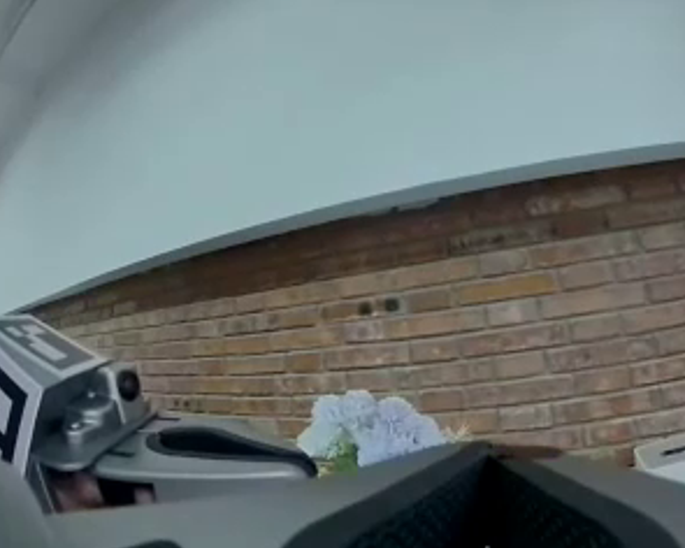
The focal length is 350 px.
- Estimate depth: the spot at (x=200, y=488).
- 15.2 centimetres.
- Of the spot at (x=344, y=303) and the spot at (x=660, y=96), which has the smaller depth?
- The spot at (x=660, y=96).
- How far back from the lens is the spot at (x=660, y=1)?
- 44.0 centimetres.
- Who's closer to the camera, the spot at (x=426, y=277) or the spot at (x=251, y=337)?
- The spot at (x=426, y=277).
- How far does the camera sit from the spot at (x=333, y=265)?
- 94.6 centimetres.
